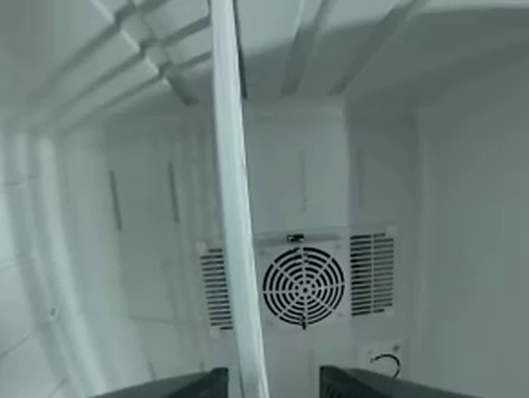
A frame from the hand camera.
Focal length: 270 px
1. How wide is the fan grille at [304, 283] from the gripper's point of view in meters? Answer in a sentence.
Side to side, the width of the fan grille at [304, 283] is about 0.082 m.
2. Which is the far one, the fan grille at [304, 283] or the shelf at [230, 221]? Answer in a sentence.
Of the fan grille at [304, 283] and the shelf at [230, 221], the more distant from the viewpoint is the fan grille.
